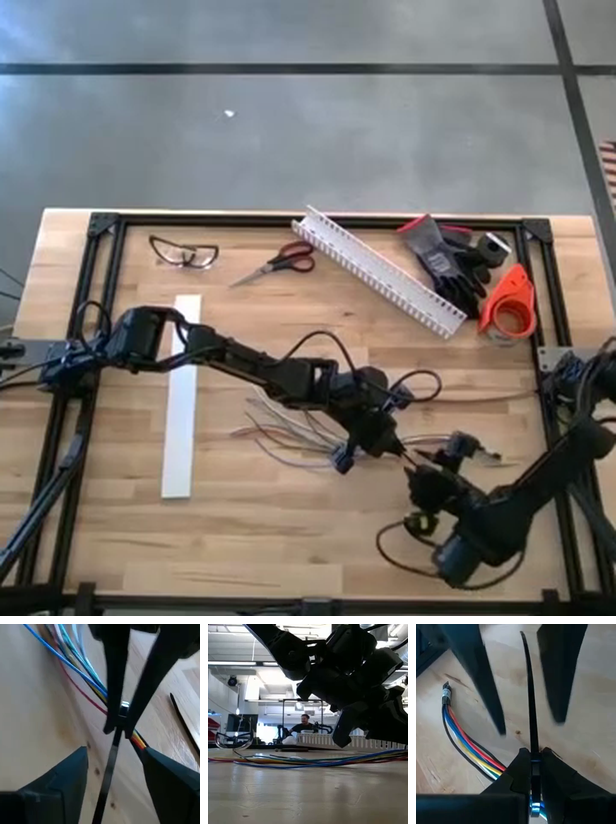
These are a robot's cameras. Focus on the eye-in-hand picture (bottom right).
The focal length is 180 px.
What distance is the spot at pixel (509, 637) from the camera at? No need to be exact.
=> 10in
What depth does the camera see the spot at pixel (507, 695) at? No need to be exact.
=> 8in
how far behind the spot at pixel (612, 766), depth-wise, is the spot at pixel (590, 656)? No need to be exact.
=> 2in
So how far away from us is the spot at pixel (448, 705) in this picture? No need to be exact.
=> 9in
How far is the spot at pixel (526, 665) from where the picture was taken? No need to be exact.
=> 8in
